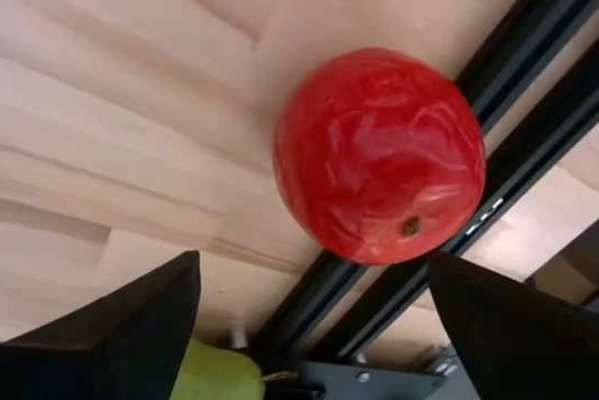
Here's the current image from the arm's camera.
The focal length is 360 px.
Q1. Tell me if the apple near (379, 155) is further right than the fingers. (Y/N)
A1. Y

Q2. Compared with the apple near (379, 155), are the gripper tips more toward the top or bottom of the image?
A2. Bottom.

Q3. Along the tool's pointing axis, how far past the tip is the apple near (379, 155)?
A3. 12 mm forward.

